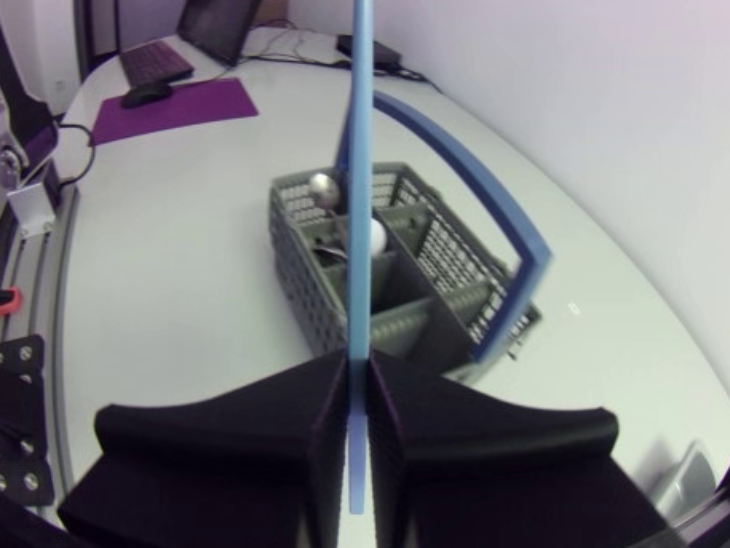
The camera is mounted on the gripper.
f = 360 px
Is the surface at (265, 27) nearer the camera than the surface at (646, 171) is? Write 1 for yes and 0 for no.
0
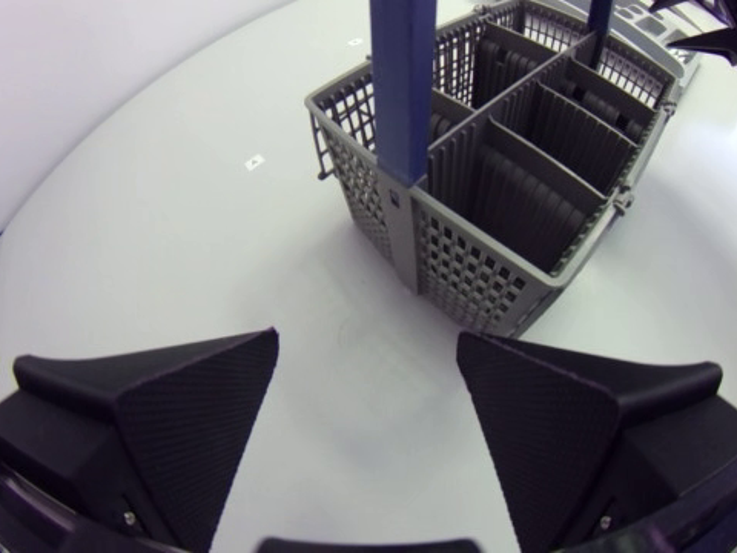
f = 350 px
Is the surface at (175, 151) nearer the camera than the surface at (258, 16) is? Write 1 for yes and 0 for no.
1
